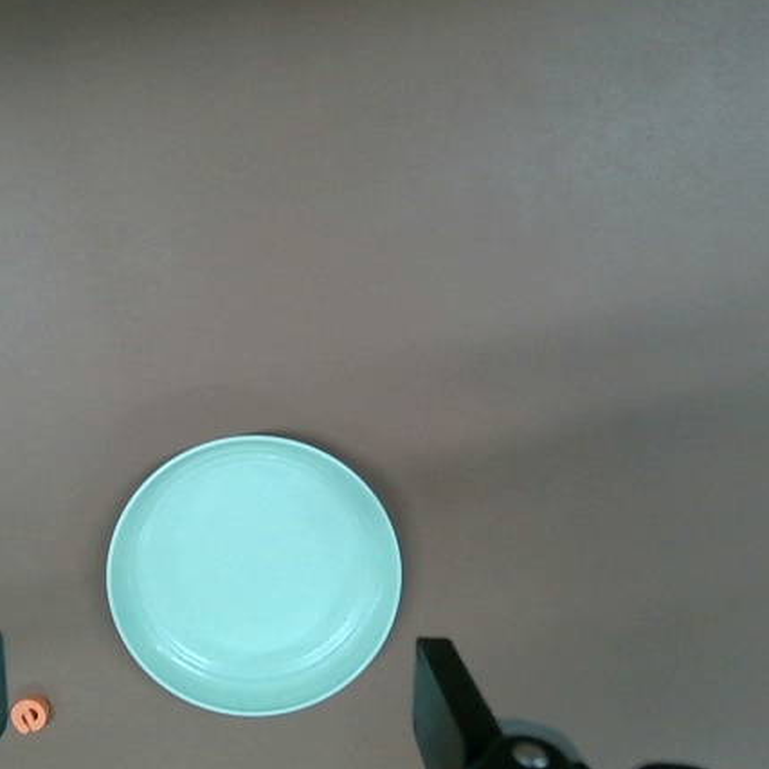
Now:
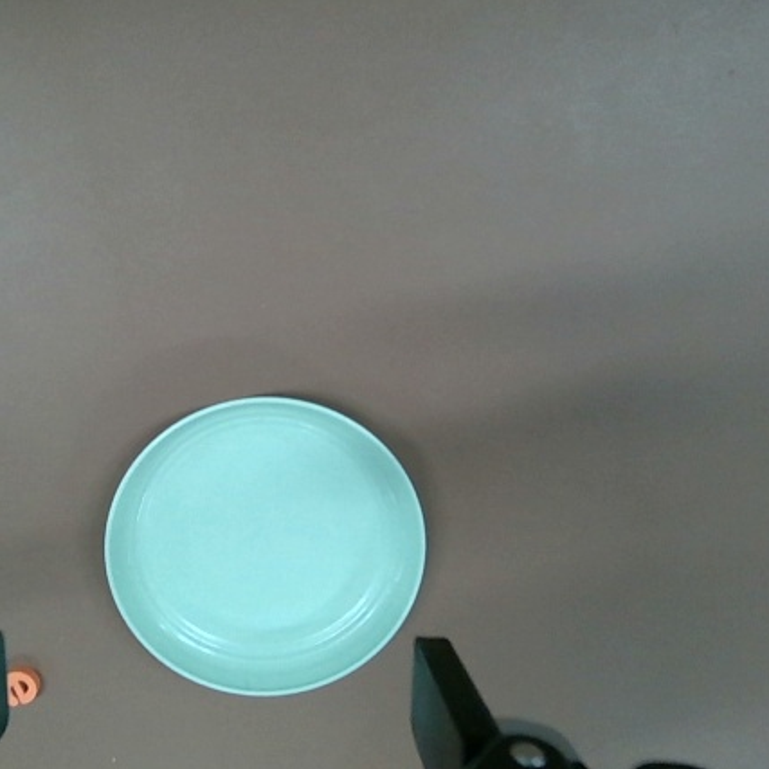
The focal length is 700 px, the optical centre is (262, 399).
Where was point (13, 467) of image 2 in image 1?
[23, 507]
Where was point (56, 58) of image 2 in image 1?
[58, 145]
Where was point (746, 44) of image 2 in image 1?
[662, 114]
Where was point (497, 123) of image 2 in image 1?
[448, 187]
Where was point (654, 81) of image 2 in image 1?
[584, 147]
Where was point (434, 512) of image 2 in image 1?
[410, 538]
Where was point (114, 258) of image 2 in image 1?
[111, 316]
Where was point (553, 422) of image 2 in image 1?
[515, 452]
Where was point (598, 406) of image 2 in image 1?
[555, 436]
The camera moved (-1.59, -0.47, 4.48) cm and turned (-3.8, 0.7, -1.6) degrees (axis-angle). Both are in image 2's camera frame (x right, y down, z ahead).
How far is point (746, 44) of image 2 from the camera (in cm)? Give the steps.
In image 1: (662, 114)
Lens distortion: small
With the camera's turn undone = (662, 114) rotated by (3.8, -0.7, 1.6) degrees = (671, 72)
Disparity in x = 671 - 746 = -75 px
Pixels from centre = 671 - 262 = 409 px
Depth = (focal length * move right - pixels from centre * move ahead) / disparity = (700 * (-1.59) - 409 * 4.48) / (-75) = (-1113 - 1832.32) / (-75) = -2945.32 / (-75) = 39.3 cm
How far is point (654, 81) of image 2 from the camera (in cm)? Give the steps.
In image 1: (584, 147)
Lens distortion: small
With the camera's turn undone = (584, 147) rotated by (3.8, -0.7, 1.6) degrees = (590, 104)
Disparity in x = 590 - 654 = -64 px
Pixels from centre = 590 - 262 = 328 px
Depth = (focal length * move right - pixels from centre * move ahead) / disparity = (700 * (-1.59) - 328 * 4.48) / (-64) = (-1113 - 1469.44) / (-64) = -2582.44 / (-64) = 40.4 cm
